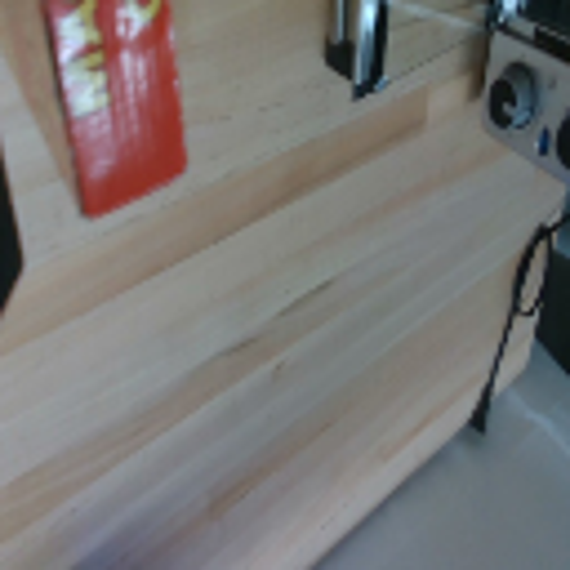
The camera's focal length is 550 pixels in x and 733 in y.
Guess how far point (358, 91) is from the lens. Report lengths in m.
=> approximately 0.395 m
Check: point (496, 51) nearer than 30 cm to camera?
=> no
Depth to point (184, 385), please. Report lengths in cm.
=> approximately 43.8 cm
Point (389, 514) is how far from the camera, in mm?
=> approximately 709 mm
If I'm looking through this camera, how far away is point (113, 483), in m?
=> approximately 0.430 m
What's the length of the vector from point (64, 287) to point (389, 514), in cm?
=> approximately 50.1 cm
